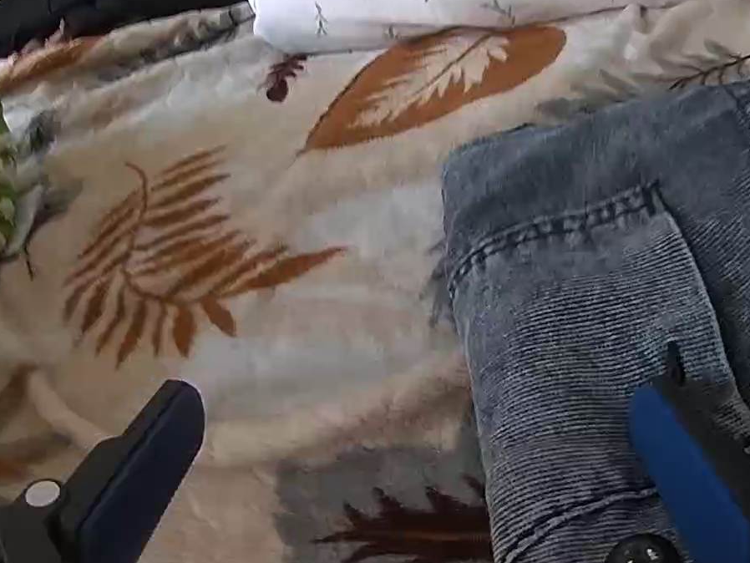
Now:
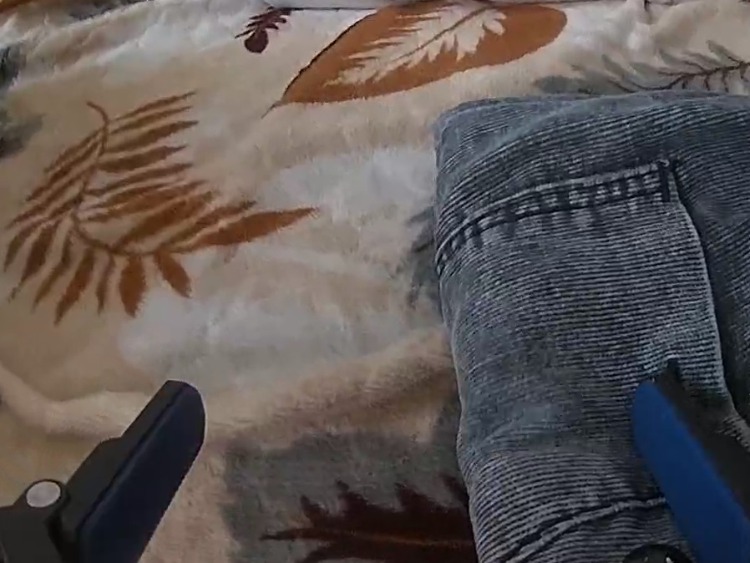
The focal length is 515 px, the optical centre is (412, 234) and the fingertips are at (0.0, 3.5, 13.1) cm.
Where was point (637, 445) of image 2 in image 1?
[632, 441]
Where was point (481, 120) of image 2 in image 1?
[476, 160]
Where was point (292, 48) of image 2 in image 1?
[311, 95]
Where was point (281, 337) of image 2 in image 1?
[319, 365]
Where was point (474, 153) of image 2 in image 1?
[473, 191]
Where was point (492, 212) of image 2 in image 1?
[494, 241]
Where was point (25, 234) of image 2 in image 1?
[80, 291]
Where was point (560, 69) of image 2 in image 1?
[561, 91]
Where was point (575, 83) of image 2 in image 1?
[575, 104]
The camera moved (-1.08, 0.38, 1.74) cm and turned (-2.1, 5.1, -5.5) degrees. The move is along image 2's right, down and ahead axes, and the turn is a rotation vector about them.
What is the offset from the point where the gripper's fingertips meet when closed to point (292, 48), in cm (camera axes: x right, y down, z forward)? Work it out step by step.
Same point in image 1: (311, 95)
Lens distortion: too large to triangulate
Estimated depth ≈ 27.6 cm
Right of the camera ≈ -6.9 cm
Down from the camera ≈ -10.7 cm
Offset = (right, down, depth) − fingertips = (-6.9, -10.7, 27.6) − (0.0, 3.5, 13.1) = (-6.9, -14.2, 14.5) cm
Would closing now pinch that exact spot? no
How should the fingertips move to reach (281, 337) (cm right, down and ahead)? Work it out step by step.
Same point in image 1: (319, 365)
Lens distortion: small
Corrected for the turn = (319, 365) rotated by (2.1, -5.1, 5.5) degrees = (260, 336)
Disparity in x = 260 − 281 = -21 px
Pixels from centre = 260 − 412 = -152 px
Depth = (focal length × move right − pixels from centre × move ahead) ÷ disparity = (515 × (-1.08) − (-152) × 1.74) ÷ (-21) = (-556.2 − (-264.48)) ÷ (-21) = -291.72 ÷ (-21) = 13.9 cm
Right of the camera ≈ -3.7 cm
Down from the camera ≈ 2.9 cm
Offset = (right, down, depth) − fingertips = (-3.7, 2.9, 13.9) − (0.0, 3.5, 13.1) = (-3.7, -0.6, 0.8) cm
Would closing now pinch that exact spot? maybe
